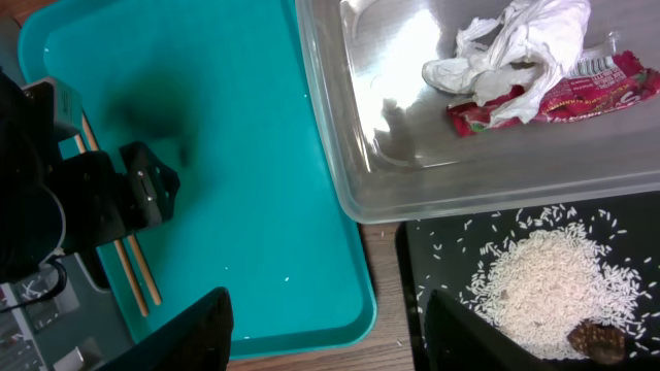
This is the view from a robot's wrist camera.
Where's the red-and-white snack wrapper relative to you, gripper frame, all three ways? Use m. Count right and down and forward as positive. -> [+0.203, -0.038, +0.174]
